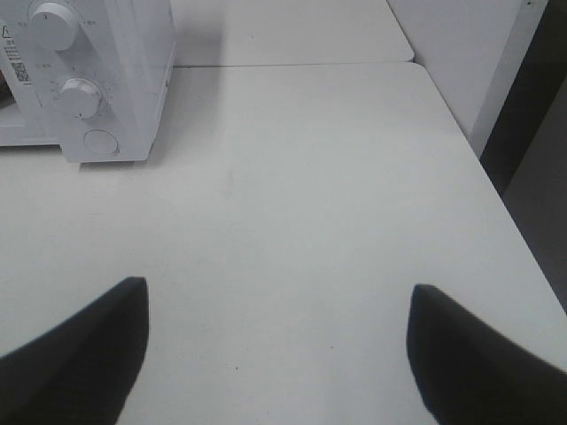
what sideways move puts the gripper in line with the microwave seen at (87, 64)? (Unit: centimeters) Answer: left by 18.3 cm
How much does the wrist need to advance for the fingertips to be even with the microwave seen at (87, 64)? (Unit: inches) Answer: 13.9 in
